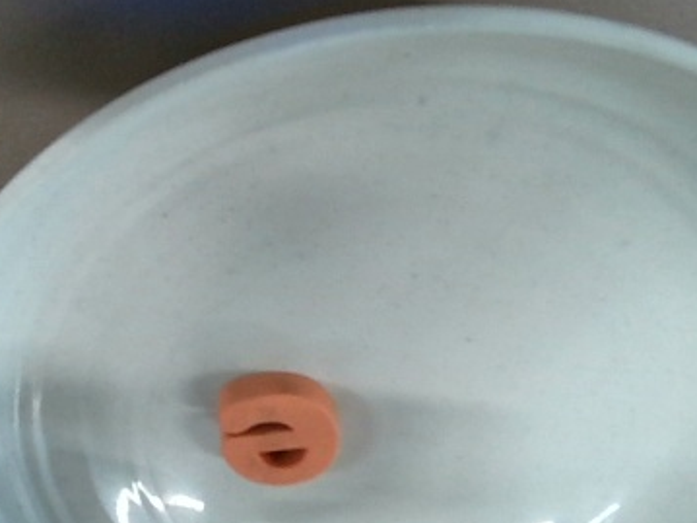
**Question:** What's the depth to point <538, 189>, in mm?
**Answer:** 140 mm

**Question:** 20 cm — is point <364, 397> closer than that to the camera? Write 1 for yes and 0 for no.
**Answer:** 1

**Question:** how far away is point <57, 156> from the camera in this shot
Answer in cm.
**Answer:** 10.8 cm

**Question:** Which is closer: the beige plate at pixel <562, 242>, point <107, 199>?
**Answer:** point <107, 199>

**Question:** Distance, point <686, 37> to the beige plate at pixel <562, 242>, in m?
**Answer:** 0.039 m

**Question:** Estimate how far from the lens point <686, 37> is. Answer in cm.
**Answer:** 13.7 cm

